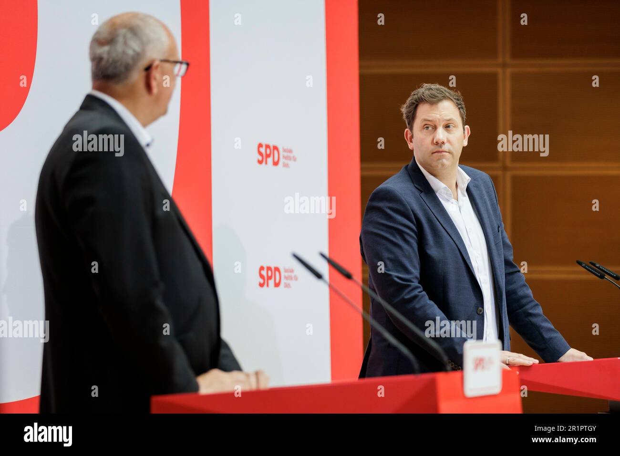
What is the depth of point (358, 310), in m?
4.664
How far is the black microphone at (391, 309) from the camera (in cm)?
471.5
